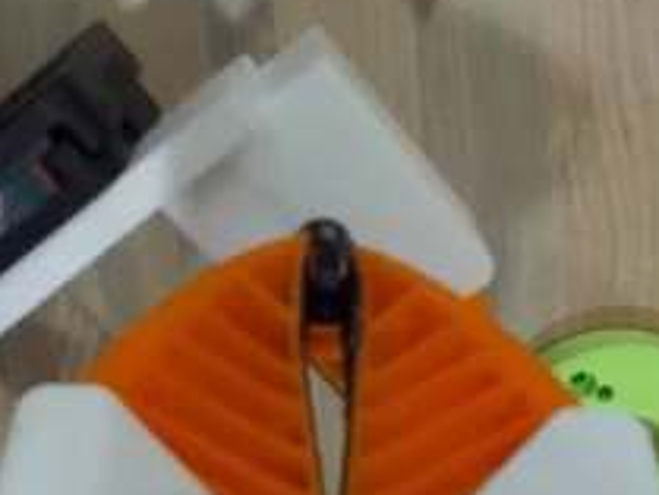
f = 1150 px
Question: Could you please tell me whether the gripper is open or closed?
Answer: The gripper is closed, with its fingertips pinching a small dark object.

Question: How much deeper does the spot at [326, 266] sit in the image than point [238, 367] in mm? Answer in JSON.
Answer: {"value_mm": 23}

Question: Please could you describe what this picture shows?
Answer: Two orange ribbed gripper fingers hold a small shiny black object above a wood-grain surface, with a whitish plastic piece, a black item and a round green item around them.

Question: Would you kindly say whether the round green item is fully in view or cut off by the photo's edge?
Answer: Cut off by the right edge

